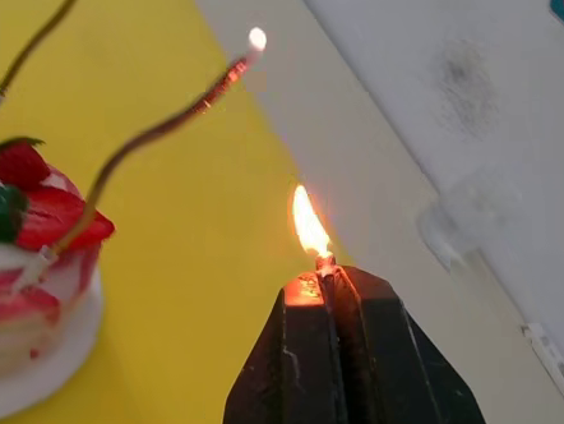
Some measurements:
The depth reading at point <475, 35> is 65.7 cm.
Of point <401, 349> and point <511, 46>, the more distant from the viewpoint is point <511, 46>.
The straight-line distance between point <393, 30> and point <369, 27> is 4.1 cm.
